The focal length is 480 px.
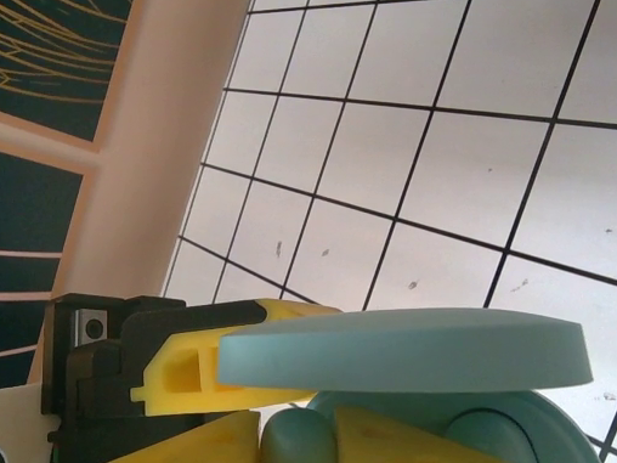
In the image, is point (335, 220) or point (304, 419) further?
point (335, 220)

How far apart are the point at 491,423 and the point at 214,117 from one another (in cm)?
60.0

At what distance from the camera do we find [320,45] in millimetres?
528

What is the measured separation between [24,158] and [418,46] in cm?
45.1

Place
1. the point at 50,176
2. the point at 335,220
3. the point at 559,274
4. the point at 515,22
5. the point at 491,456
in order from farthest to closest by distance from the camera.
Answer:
the point at 50,176 > the point at 335,220 > the point at 515,22 > the point at 559,274 > the point at 491,456

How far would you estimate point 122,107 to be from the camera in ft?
2.017

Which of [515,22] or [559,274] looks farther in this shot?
[515,22]

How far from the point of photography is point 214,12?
2.214 ft

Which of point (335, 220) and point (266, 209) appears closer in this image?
point (335, 220)

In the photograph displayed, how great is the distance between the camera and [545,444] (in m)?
0.077

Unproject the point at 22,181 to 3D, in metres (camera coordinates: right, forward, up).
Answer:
(-0.338, 0.552, 0.059)

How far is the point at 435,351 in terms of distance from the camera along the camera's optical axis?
6.0 cm

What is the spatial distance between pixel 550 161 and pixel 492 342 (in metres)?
0.337

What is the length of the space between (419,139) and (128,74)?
15.51 inches

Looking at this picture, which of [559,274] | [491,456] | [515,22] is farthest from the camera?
[515,22]

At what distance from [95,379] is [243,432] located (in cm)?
6.1

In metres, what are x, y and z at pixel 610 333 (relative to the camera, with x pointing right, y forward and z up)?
(0.193, 0.311, -0.066)

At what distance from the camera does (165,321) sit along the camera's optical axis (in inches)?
4.60

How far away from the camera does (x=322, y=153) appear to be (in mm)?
498

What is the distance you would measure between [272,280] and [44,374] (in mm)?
378

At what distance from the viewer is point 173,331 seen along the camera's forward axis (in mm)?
116

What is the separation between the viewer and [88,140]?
595 mm

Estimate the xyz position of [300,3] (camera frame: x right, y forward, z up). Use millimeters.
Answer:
(-10, 561, 261)
